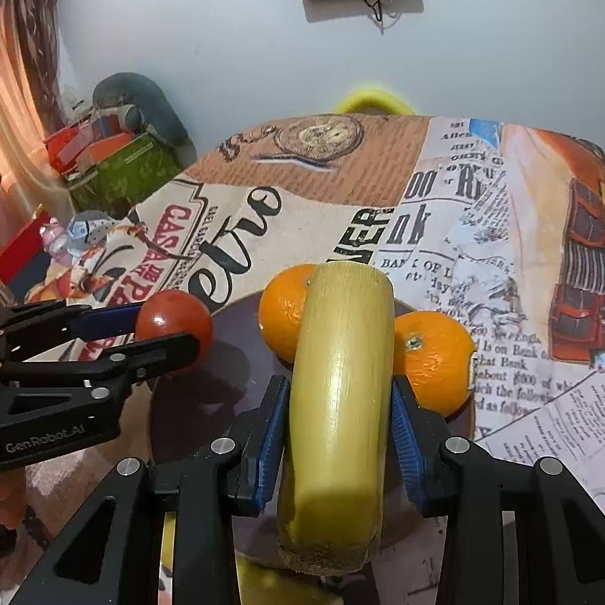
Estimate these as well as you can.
[request] If the lens is focused on the yellow fruit @ (x=329, y=515), should I tell the photographer to turn the focus nearer or farther to sharpen the red tomato @ (x=171, y=311)?
[reply] farther
[request] In the horizontal range covered by the red tomato @ (x=171, y=311) and the yellow fruit @ (x=329, y=515), is the red tomato @ (x=171, y=311) at the left or right end?
[reply] left
[request] If this photo were mirrored top-to-bottom, would the red tomato @ (x=171, y=311) appear on the left or right of the yellow fruit @ (x=329, y=515)?
[reply] left
[request] Would an on-camera flash light the red tomato @ (x=171, y=311) less strongly than the yellow fruit @ (x=329, y=515)?
[reply] yes
[request] With a gradient filter shading the upper part of the frame, which of the yellow fruit @ (x=329, y=515) or the red tomato @ (x=171, y=311) receives heavier shading?
[reply] the red tomato
